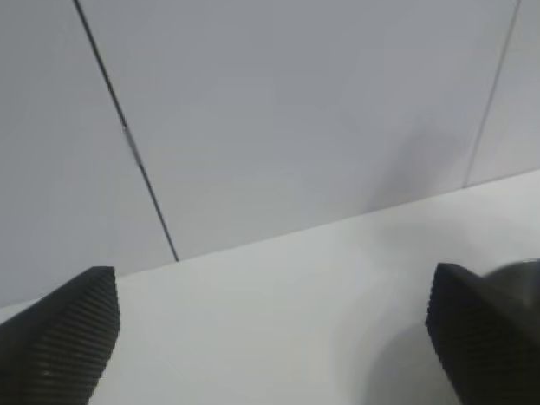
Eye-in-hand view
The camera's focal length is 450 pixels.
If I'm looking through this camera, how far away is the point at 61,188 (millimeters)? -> The point at 61,188 appears at a camera distance of 424 millimeters.
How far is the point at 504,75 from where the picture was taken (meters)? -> Along the camera's viewing axis, the point at 504,75 is 0.48 meters out.
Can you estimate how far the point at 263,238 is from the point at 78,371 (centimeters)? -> The estimated distance from the point at 263,238 to the point at 78,371 is 45 centimeters.
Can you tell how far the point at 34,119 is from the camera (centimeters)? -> Along the camera's viewing axis, the point at 34,119 is 37 centimeters out.
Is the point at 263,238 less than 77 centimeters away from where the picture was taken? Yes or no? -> Yes.
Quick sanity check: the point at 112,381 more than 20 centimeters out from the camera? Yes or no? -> Yes.
